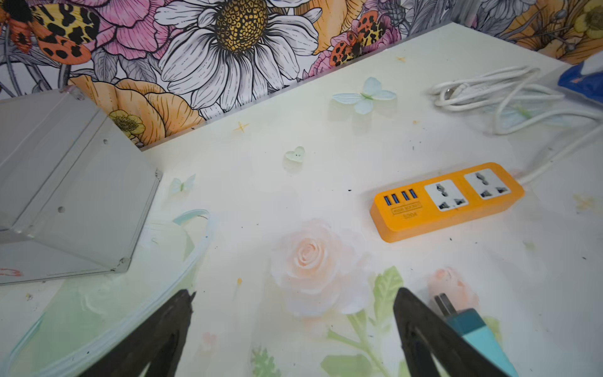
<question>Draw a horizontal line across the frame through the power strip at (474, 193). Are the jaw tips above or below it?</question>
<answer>Below</answer>
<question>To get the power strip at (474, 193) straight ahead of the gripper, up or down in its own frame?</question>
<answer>Down</answer>
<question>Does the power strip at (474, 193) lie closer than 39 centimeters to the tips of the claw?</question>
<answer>Yep</answer>
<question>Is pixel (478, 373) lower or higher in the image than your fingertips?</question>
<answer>Lower</answer>
